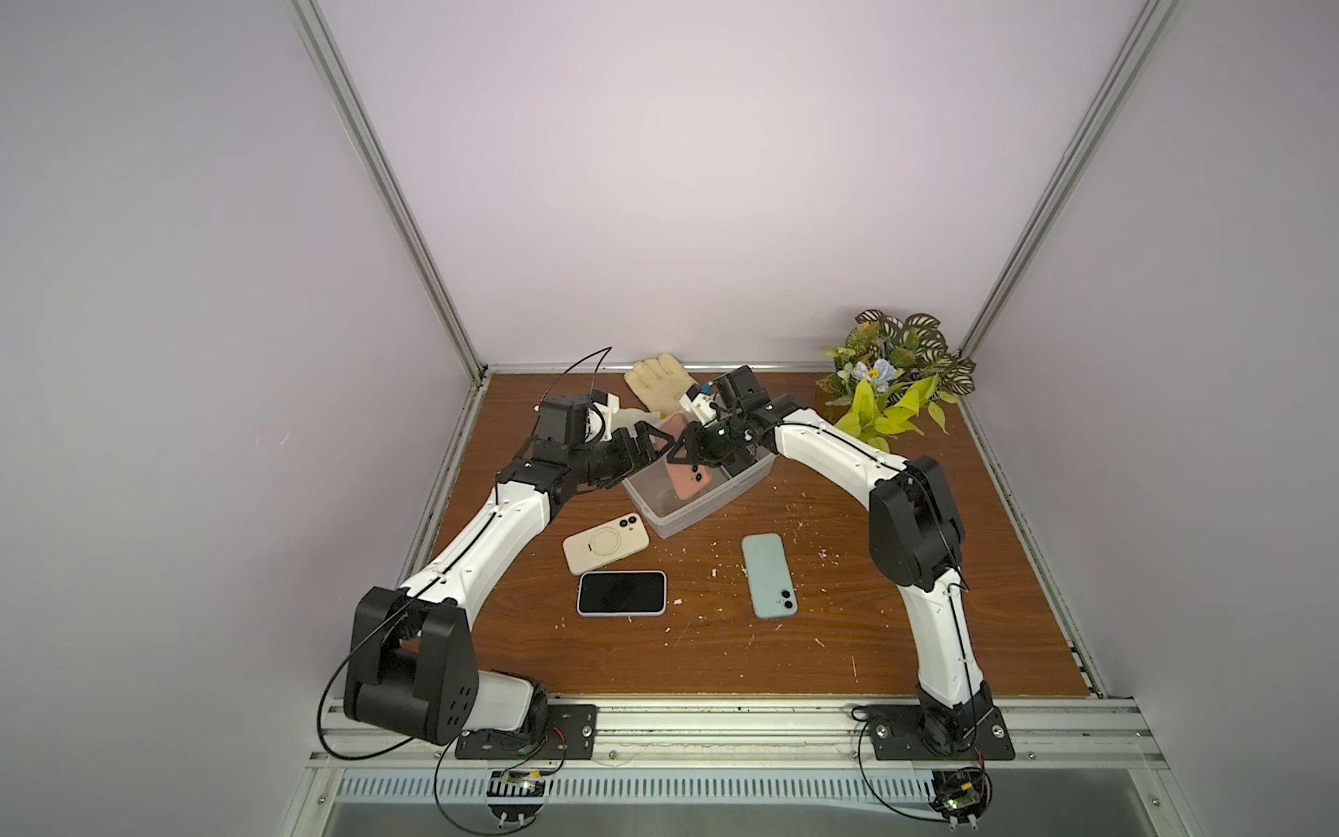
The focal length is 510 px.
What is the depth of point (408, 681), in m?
0.440
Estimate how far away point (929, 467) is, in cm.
57.4
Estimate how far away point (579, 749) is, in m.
0.738
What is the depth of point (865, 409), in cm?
84.2
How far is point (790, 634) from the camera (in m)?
0.845
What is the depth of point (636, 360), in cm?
123.3
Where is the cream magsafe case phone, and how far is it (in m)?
(595, 549), 0.932 m
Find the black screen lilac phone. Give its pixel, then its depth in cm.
(601, 594), 89.1 cm
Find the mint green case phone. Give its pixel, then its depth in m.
(770, 575), 0.904 m
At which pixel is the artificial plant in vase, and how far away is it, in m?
(889, 374), 0.843 m
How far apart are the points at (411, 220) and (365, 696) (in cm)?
83.6
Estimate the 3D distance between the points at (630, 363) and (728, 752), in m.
0.821
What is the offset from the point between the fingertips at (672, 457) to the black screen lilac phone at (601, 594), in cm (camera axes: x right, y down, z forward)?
-12.4, 23.8, -3.4
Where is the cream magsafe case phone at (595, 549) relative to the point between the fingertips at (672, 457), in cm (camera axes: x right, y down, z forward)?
-14.3, 16.9, 0.6
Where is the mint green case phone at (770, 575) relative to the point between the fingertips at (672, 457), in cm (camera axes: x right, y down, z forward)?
17.6, 20.7, -2.2
